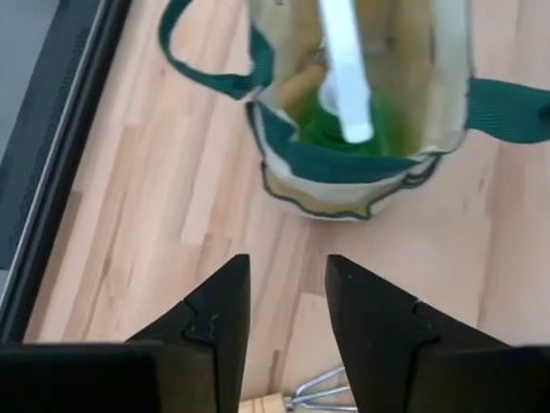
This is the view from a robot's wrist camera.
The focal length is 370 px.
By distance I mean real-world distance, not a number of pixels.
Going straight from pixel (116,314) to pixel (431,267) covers 0.275 m.
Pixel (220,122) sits 0.356 m from the camera.
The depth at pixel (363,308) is 0.078 m.
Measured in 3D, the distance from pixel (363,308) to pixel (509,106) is 0.131 m.
